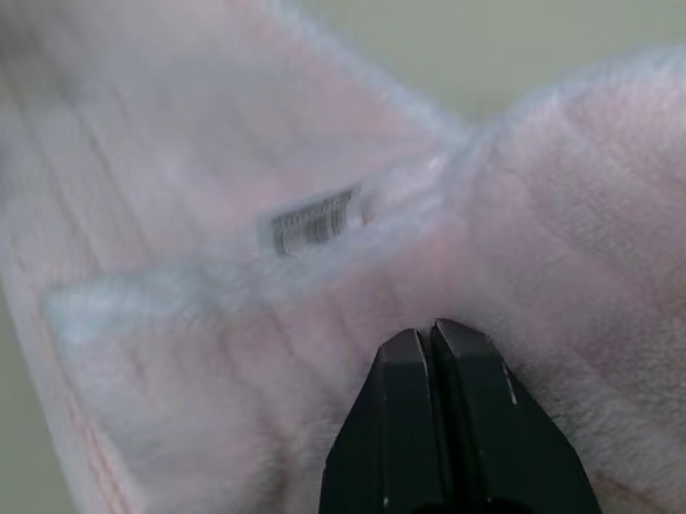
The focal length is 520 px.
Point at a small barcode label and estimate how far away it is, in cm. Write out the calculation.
Position in the image: (313, 224)
Opposite edges: (269, 241), (347, 211)
Size in the image = √((347 − 269)² + (241 − 211)²) = 84 px
Actual size ≈ 1.8 cm
Depth = focal length × actual size ÷ size in the image = 520 × 1.8 ÷ 84 = 11.1 cm
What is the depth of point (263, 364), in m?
0.094
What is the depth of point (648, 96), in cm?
9.1
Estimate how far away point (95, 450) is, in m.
0.088
